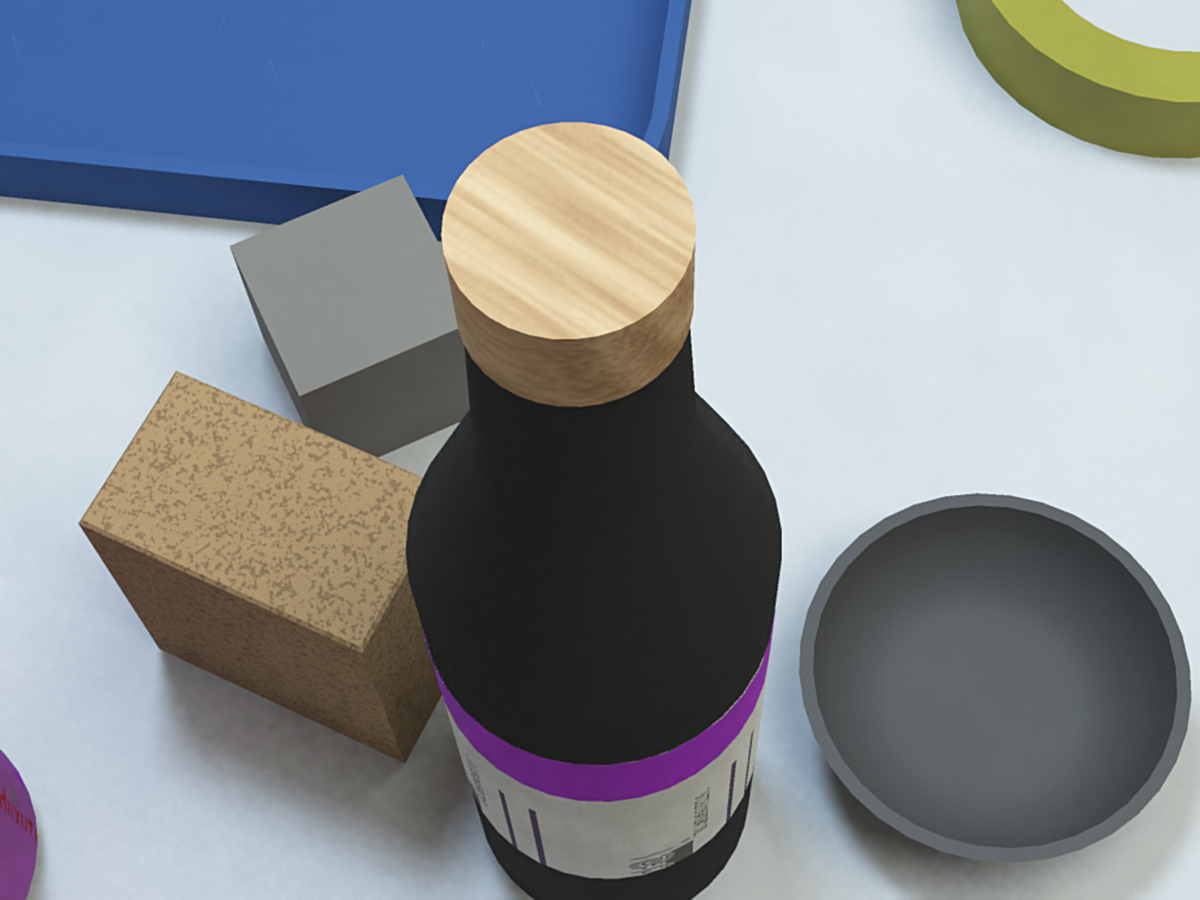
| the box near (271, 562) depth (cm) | 39.3 |
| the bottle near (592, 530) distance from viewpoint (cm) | 27.9 |
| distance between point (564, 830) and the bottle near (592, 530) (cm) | 10.7 |
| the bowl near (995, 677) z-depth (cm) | 45.0 |
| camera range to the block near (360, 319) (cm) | 45.0 |
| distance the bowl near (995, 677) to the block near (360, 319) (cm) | 16.2 |
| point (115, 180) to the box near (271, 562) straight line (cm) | 15.3 |
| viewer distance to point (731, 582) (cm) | 30.3 |
